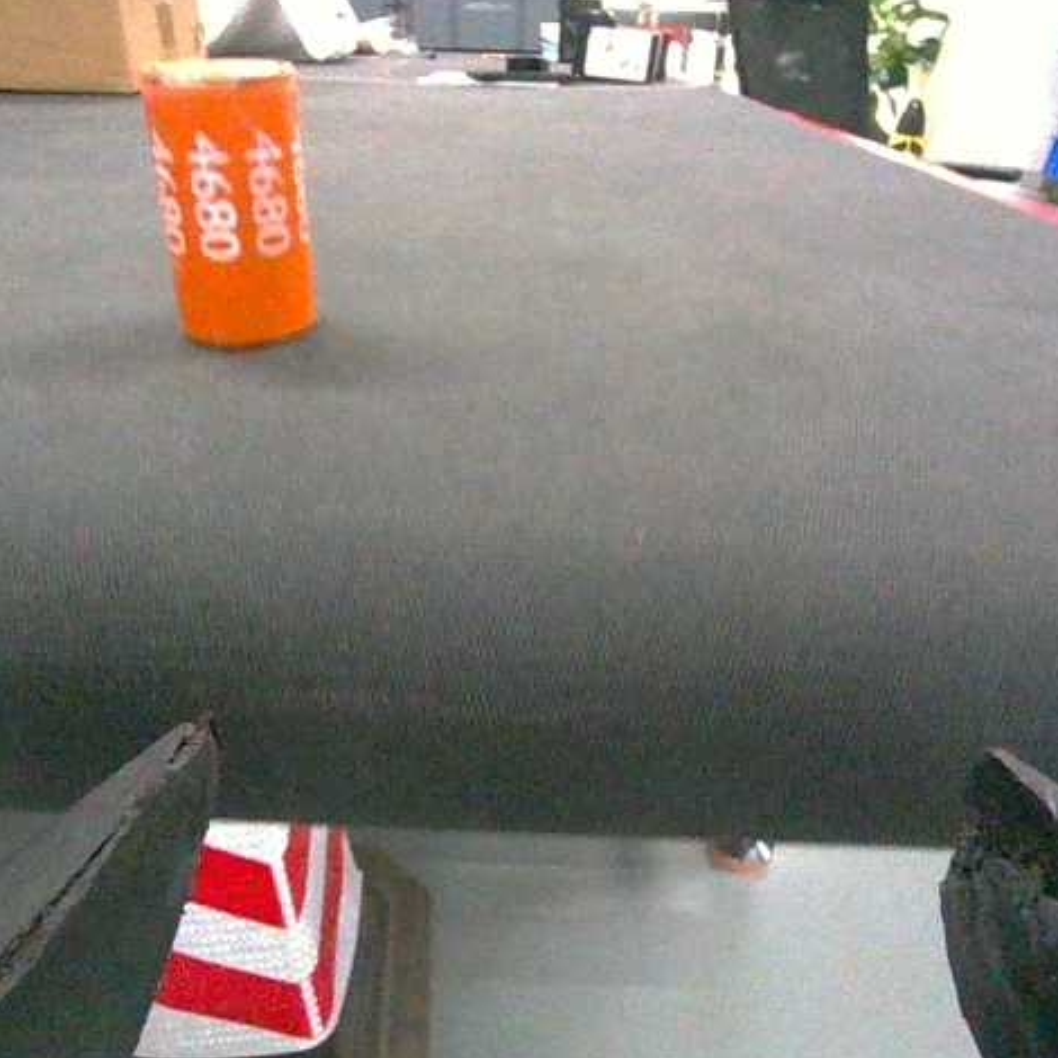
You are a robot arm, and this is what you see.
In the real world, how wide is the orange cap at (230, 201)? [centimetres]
5 centimetres.

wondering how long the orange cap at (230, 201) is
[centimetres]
8 centimetres.

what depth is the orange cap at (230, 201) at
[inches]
11 inches.

